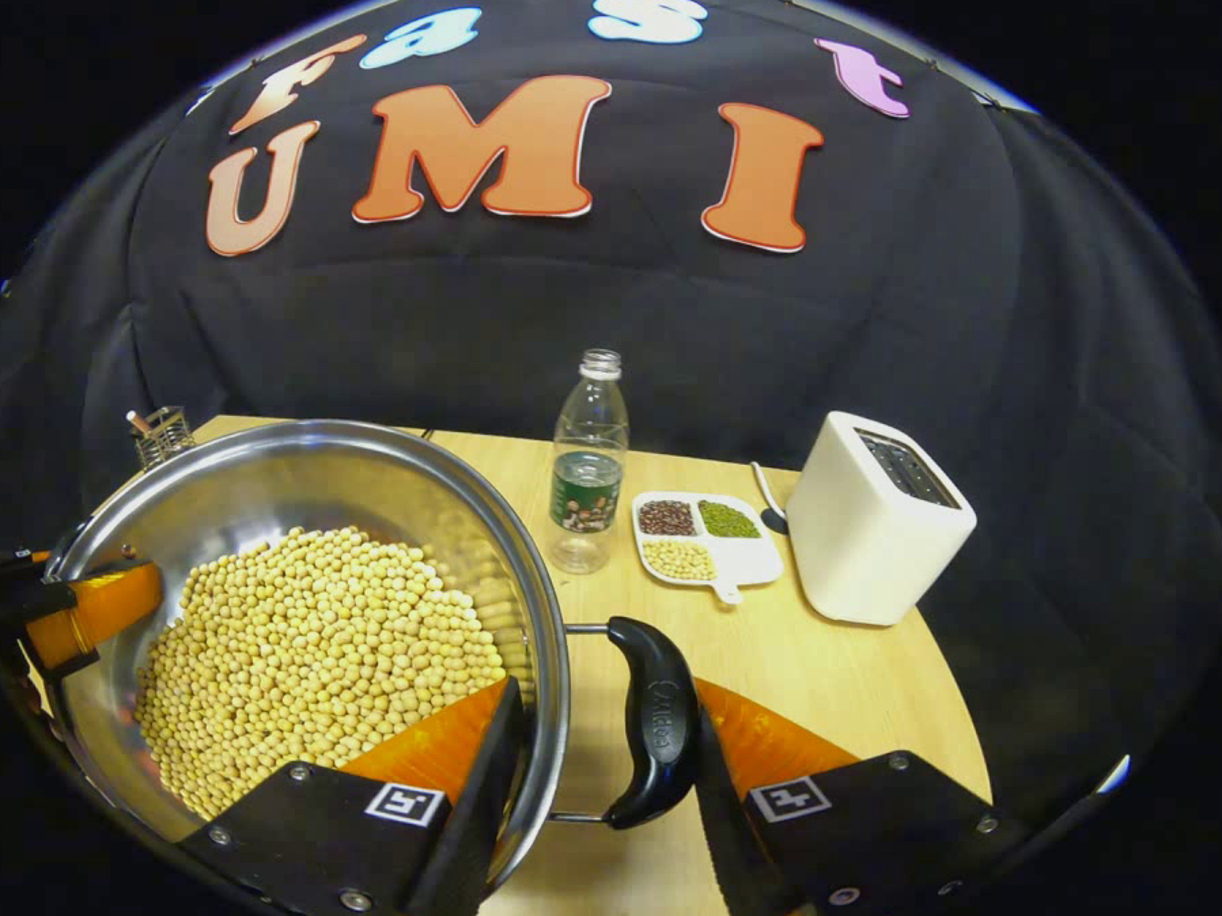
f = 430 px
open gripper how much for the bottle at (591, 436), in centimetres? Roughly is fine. About 6 centimetres.
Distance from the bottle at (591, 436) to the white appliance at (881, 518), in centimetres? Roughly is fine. About 25 centimetres.
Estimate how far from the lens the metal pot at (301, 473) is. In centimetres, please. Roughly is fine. About 20 centimetres.
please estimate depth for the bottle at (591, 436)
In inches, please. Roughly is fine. About 13 inches.
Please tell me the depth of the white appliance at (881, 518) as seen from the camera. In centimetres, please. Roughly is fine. About 30 centimetres.
